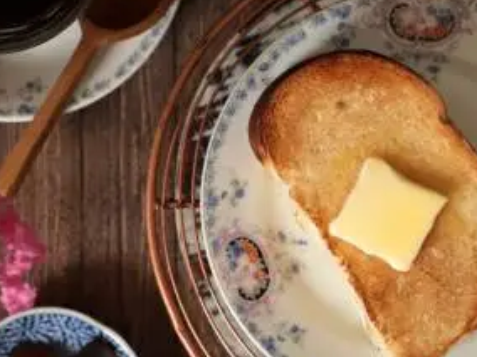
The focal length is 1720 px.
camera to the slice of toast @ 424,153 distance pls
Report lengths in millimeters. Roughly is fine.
737
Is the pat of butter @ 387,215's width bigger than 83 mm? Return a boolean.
false
